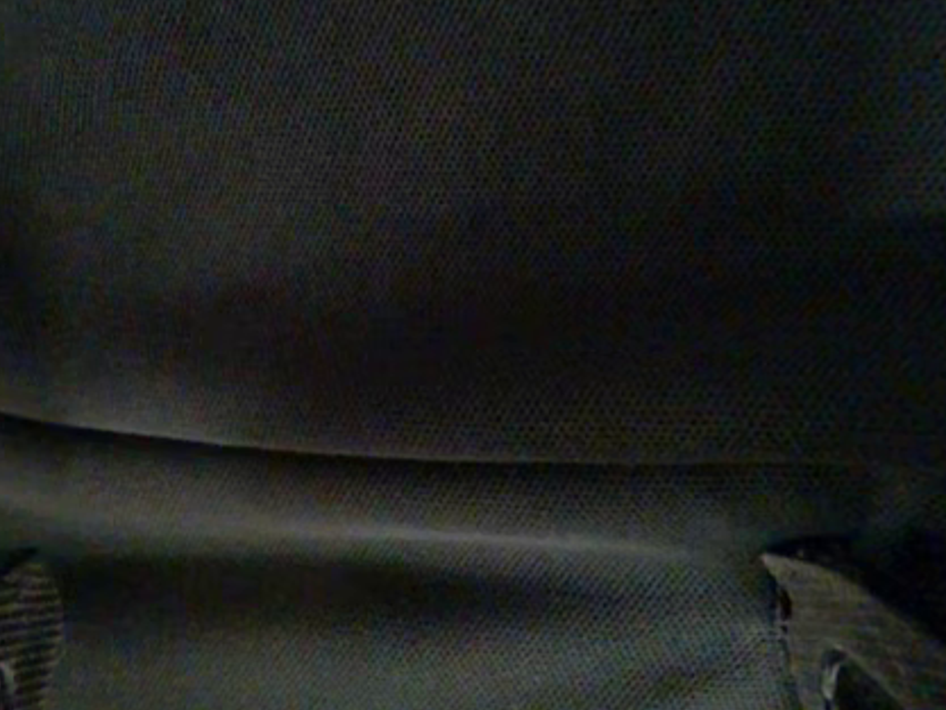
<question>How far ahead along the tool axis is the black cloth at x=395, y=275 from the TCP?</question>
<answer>2.0cm.</answer>
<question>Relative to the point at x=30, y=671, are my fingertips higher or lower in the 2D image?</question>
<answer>Higher.</answer>
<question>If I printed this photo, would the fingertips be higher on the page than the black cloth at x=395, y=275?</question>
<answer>No.</answer>
